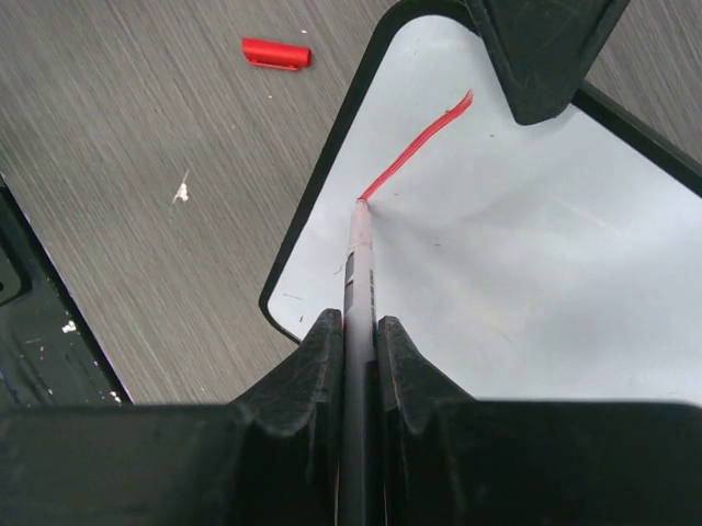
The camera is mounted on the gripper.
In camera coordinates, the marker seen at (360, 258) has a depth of 16.0 cm.
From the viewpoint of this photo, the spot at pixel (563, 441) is 3.2 cm away.
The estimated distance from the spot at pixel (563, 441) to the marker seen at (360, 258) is 12.9 cm.
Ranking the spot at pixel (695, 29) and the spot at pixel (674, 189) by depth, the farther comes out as the spot at pixel (695, 29).
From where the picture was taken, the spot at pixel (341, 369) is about 11.1 cm away.
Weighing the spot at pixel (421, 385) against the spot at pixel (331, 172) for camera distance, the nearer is the spot at pixel (421, 385).
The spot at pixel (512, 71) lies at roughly 11.5 cm from the camera.
